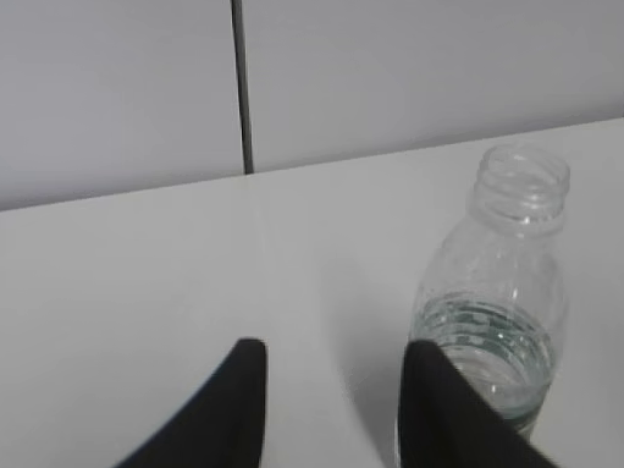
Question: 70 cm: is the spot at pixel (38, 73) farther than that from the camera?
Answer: no

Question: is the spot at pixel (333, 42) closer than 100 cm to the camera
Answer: yes

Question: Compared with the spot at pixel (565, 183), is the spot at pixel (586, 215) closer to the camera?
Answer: no

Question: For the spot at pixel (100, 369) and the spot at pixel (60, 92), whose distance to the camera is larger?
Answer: the spot at pixel (60, 92)

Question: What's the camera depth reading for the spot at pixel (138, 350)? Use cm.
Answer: roughly 36.2 cm

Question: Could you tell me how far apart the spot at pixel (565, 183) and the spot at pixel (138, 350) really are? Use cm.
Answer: roughly 26.4 cm

